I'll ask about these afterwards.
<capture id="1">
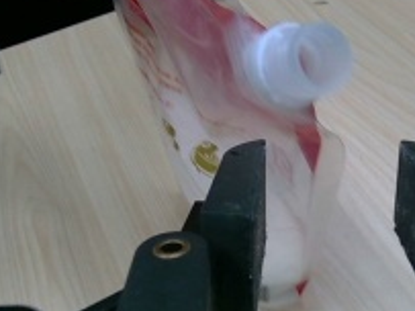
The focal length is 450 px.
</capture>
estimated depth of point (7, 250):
32.0 centimetres
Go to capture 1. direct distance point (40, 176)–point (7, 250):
5.9 centimetres
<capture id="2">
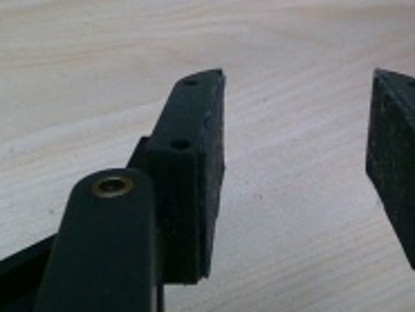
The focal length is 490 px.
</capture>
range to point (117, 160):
16.3 centimetres
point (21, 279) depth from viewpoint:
7.3 centimetres
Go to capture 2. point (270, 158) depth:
16.5 centimetres
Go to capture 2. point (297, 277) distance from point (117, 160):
6.8 centimetres
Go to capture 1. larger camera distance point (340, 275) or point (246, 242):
point (340, 275)
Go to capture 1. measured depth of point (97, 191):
33.8 centimetres
